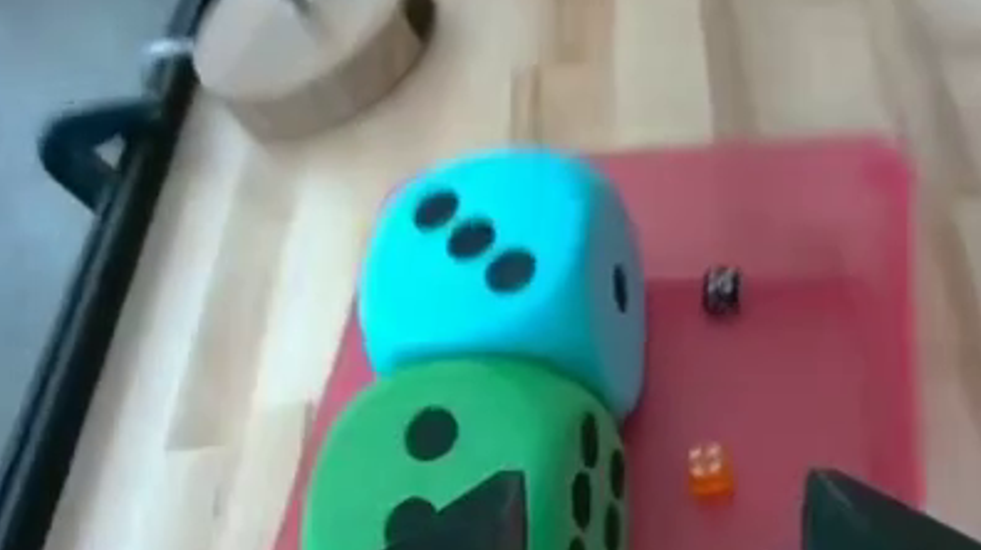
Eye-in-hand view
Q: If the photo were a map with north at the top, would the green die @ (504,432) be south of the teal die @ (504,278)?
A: yes
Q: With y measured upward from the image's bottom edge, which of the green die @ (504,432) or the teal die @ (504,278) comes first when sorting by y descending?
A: the teal die
